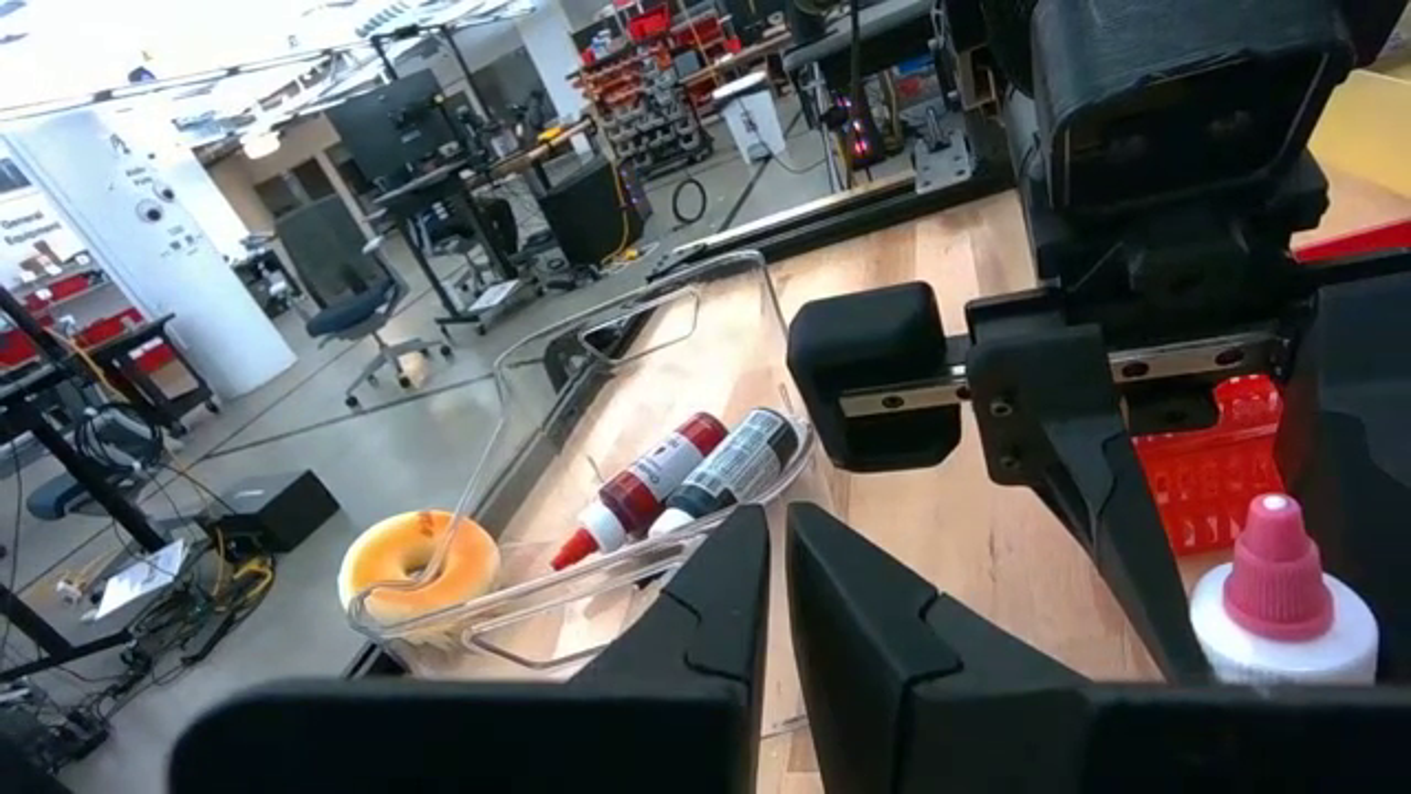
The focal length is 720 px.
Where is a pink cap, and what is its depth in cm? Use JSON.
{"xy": [1275, 592], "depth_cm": 11.6}
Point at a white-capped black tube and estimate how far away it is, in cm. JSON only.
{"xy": [752, 455], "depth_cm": 36.6}
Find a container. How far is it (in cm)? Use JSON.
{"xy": [669, 353], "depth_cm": 62.6}
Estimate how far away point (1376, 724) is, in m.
0.035
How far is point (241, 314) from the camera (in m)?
4.223
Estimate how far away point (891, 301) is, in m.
0.190
